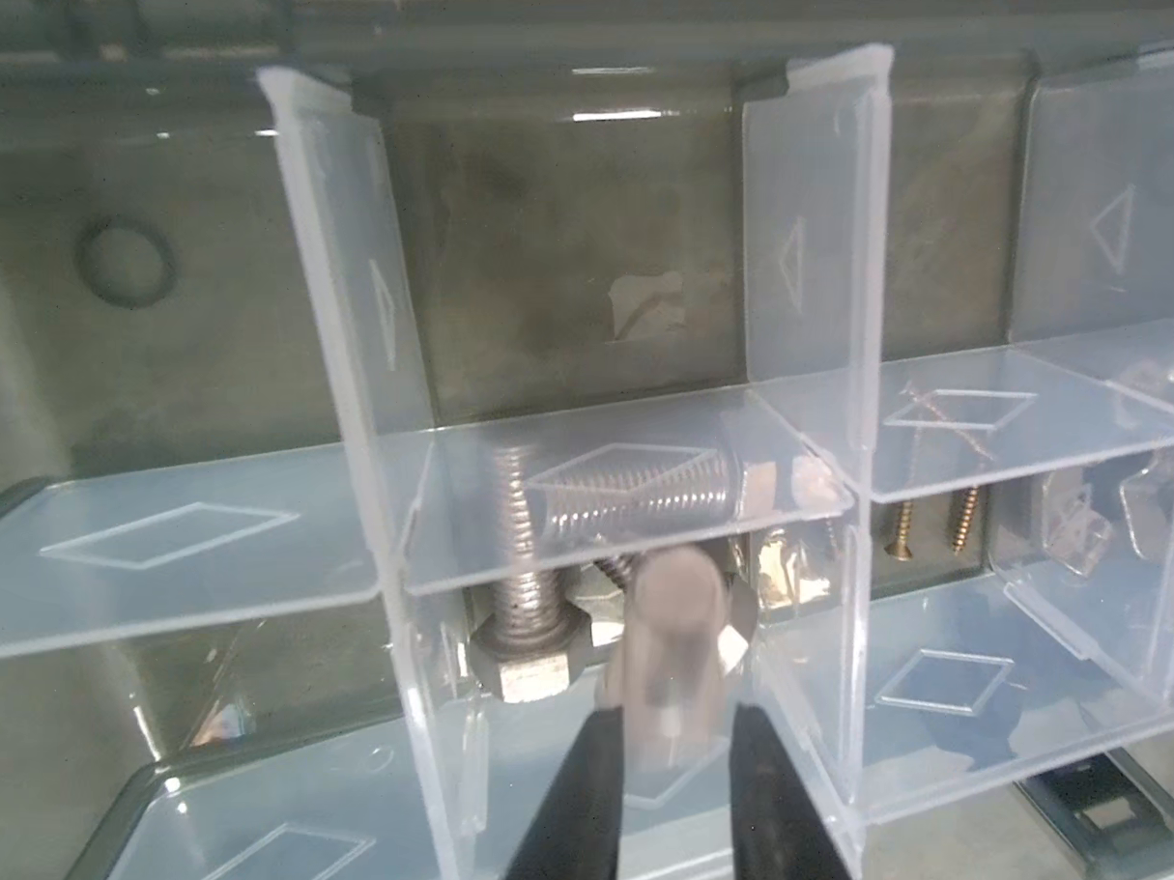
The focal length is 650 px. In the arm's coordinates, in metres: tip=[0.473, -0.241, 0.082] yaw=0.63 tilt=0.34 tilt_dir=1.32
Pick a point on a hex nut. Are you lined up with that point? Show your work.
Hex nut: at (526, 676)
Going straight down, the gripper lands at: (598, 522)
Error right in the image ≈ -0.019 m
Error up in the image ≈ -0.018 m
Image right, in the arm's axes = (cos(yaw), sin(yaw)) = (cos(0.63), sin(0.63)) = (0.808, 0.589)
Image up, in the arm's axes = (-sin(yaw), cos(yaw)) = (-0.589, 0.808)
Move = error right × image right + error up × image up = -0.019 × (0.808, 0.589) + (-0.018) × (-0.589, 0.808) = (-0.005, -0.026) m
New position = tip + move = (0.473, -0.241) + (-0.005, -0.026) = (0.468, -0.267) m
Distance to move = √((-0.005)² + (-0.026)²) = 0.026 m
Lined up (within 0.02 m)? 0.026 ≥ 0.02, so no
